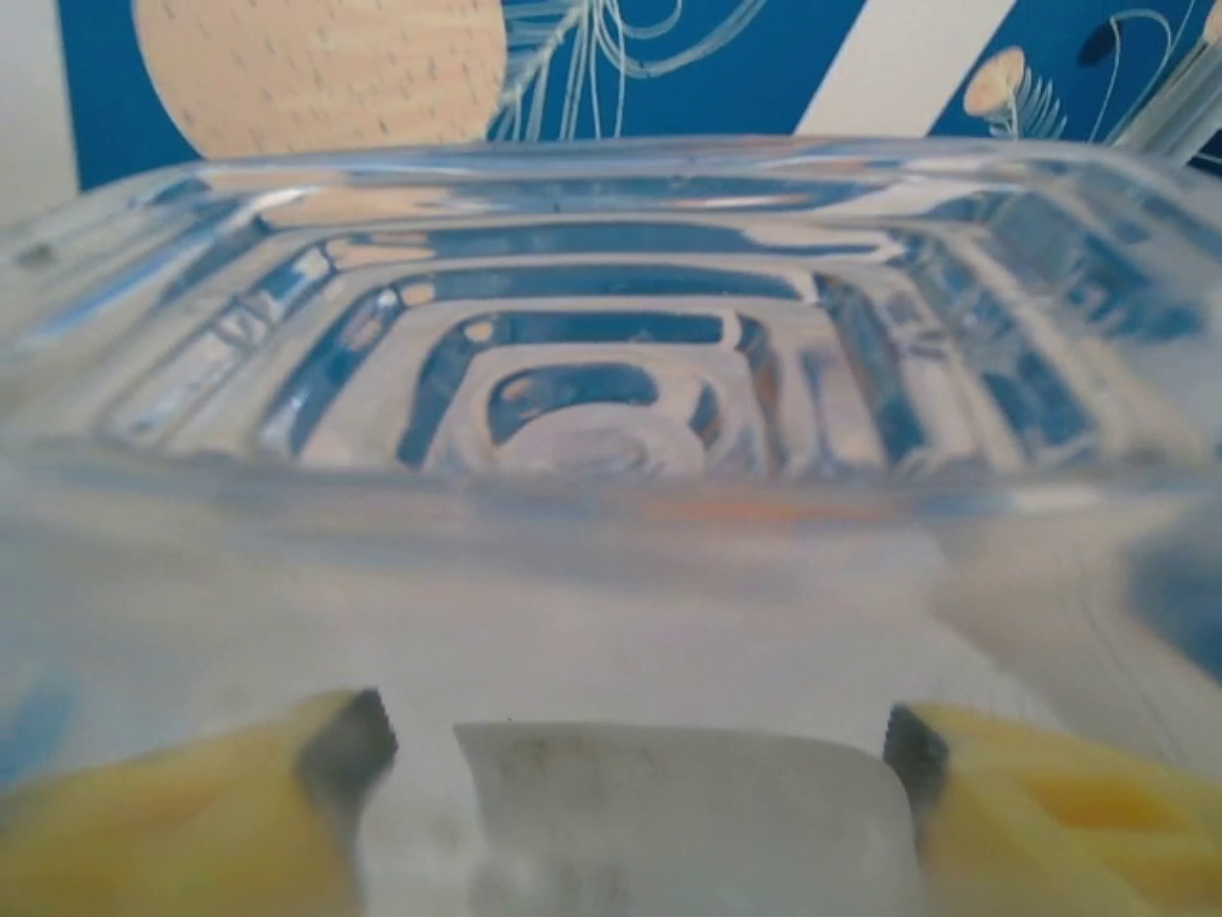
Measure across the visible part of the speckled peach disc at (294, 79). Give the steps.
Actual size ~ 16.8 cm
Edges: (153, 79), (501, 79)
Apparent size = 501 - 153 = 348 px
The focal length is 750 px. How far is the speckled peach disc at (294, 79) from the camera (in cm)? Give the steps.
Depth = focal length * actual size / apparent size = 750 * 16.8 / 348 = 36.2 cm
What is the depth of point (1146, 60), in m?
0.607
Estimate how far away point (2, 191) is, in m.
0.357
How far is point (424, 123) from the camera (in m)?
0.412
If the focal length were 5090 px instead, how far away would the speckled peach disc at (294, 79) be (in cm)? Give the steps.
Depth = focal length * actual size / apparent size = 5090 * 16.8 / 348 = 245.7 cm
